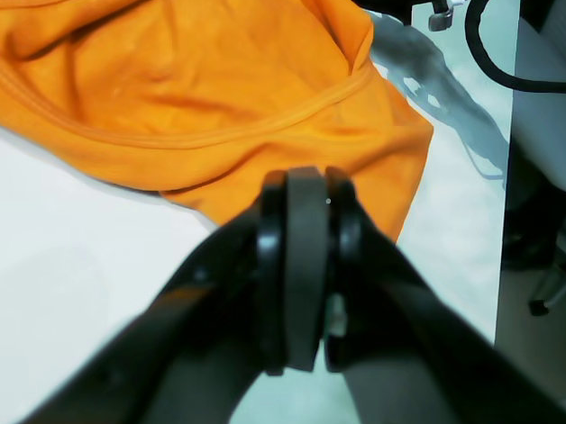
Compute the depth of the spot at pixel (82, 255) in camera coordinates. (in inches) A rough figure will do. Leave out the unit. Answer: 8
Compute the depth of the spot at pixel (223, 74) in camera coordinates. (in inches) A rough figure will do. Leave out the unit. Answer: 10
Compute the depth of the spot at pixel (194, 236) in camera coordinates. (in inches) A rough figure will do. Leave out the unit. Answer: 9
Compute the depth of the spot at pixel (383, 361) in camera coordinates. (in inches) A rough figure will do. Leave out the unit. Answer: 3
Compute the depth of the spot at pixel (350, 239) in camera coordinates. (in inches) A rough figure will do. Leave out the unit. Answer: 4
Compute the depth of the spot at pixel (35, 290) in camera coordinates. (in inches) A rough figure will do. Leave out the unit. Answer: 7
